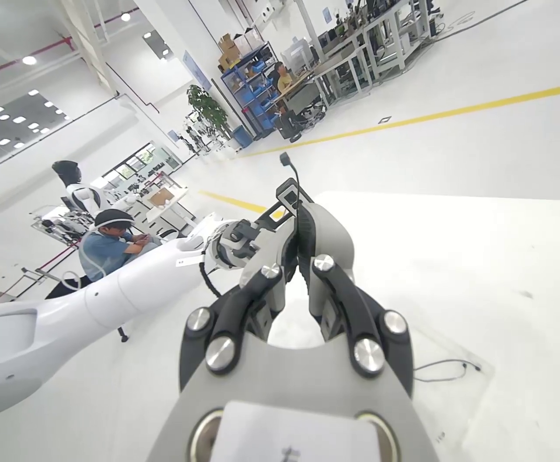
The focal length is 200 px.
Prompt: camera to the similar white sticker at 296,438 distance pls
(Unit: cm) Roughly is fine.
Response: 4 cm from the camera.

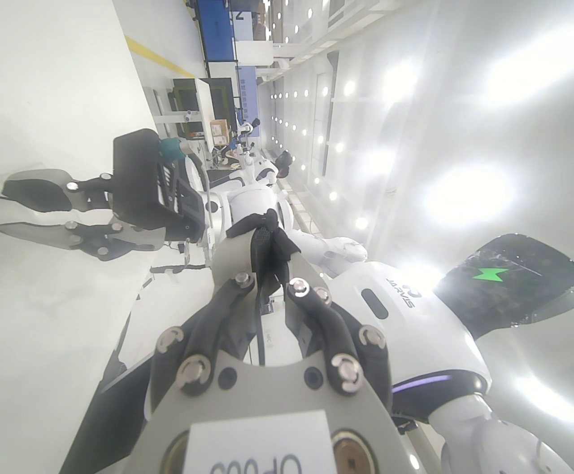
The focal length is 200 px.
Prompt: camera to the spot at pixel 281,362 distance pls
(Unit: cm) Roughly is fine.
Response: 37 cm from the camera.

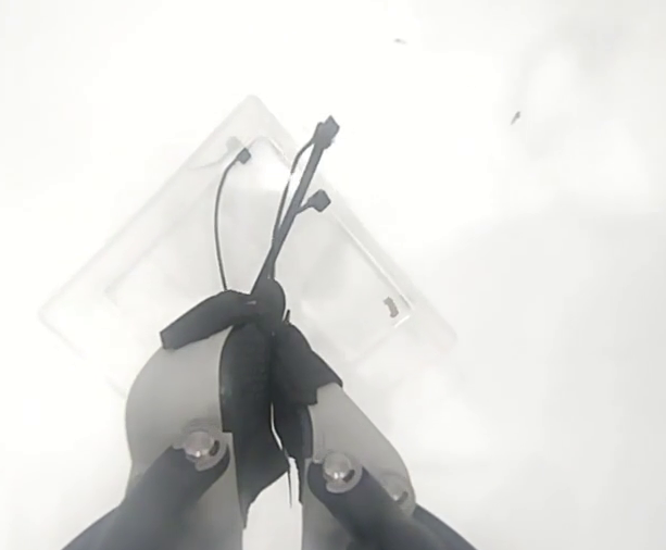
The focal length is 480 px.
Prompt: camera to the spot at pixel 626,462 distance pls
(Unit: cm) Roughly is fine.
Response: 20 cm from the camera.

